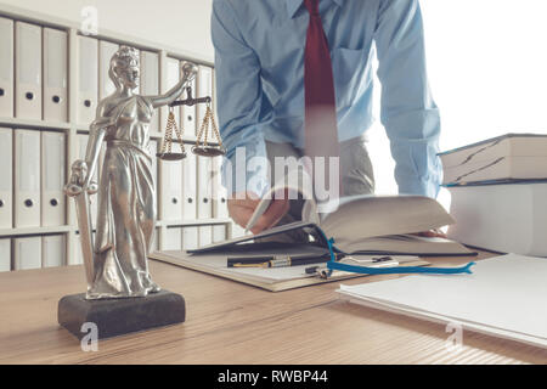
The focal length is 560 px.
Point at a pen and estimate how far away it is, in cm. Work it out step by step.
Location: (275, 260)
Endpoints: (227, 263), (328, 258)
Span in pixels = √((328 - 227)² + (263 - 258)²) = 101 px
Actual span ≈ 14.2 cm
Distance = focal length × actual span / span in pixels = 560 × 14.2 / 101 = 78.7 cm
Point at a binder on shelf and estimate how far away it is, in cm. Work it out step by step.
Location: (27, 179)
Endpoints: (27, 130), (27, 226)
Span in pixels = 226 - 130 = 96 px
Actual span ≈ 29.8 cm
Distance = focal length × actual span / span in pixels = 560 × 29.8 / 96 = 173.8 cm
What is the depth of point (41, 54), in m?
1.766
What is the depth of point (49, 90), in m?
1.793
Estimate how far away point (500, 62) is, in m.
1.946
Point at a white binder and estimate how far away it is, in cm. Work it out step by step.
Location: (28, 71)
Endpoints: (27, 23), (28, 118)
Span in pixels = √((28 - 27)² + (118 - 23)²) = 95 px
Actual span ≈ 29.5 cm
Distance = focal length × actual span / span in pixels = 560 × 29.5 / 95 = 173.9 cm
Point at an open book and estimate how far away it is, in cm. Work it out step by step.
Location: (367, 225)
Endpoints: (190, 252), (452, 223)
Span in pixels = √((452 - 190)² + (252 - 223)²) = 264 px
Actual span ≈ 43.6 cm
Distance = focal length × actual span / span in pixels = 560 × 43.6 / 264 = 92.5 cm
